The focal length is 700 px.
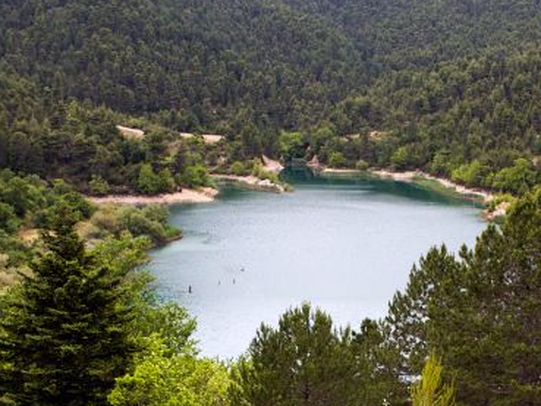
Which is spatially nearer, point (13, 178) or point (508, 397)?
point (508, 397)

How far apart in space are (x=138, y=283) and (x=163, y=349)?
7.40 meters

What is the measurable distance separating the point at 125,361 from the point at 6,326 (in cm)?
253

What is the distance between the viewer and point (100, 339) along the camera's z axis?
14.9 m

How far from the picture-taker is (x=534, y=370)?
17.1 metres

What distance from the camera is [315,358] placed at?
15.3 meters

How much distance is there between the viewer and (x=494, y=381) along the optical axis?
17273 millimetres

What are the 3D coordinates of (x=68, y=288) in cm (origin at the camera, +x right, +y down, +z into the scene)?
(-421, 180, 1471)

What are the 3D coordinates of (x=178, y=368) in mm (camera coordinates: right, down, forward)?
(-2126, 3857, 16126)

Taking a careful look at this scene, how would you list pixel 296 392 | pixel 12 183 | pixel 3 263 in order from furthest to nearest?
pixel 12 183
pixel 3 263
pixel 296 392

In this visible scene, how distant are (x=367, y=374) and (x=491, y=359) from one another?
356 cm

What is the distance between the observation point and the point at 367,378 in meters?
16.1

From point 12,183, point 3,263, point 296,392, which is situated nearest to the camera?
point 296,392

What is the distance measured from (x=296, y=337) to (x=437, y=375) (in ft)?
25.2

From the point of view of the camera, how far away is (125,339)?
15.3m

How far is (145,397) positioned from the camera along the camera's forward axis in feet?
47.1

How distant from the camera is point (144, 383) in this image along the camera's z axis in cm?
1413

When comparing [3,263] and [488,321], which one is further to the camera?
[3,263]

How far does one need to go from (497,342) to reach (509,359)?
50 cm

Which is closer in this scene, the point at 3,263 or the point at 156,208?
the point at 3,263

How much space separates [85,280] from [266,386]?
451cm

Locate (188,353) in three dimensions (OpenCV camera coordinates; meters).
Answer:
(-2.79, 5.20, 23.85)

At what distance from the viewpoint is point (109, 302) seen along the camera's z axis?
15252 mm
